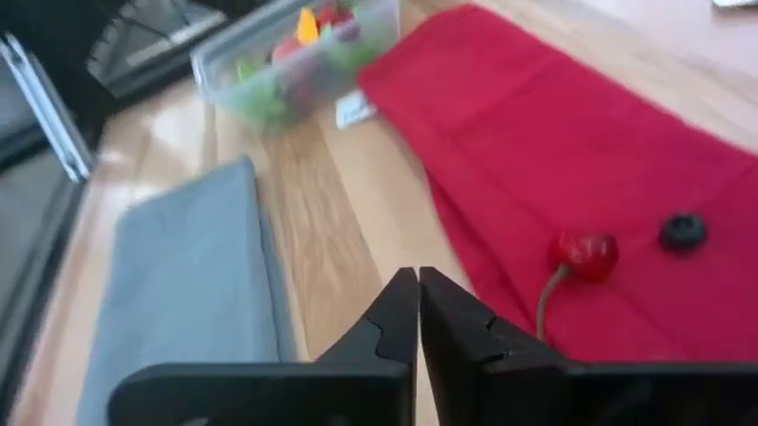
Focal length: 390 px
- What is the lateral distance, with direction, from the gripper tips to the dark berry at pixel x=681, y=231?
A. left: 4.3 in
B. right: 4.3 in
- B
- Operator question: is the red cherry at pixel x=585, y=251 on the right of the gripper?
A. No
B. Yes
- B
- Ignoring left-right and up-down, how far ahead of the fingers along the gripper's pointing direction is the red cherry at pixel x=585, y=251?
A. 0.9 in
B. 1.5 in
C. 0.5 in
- B
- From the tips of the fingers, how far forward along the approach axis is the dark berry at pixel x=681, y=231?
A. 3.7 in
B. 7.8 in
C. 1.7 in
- C
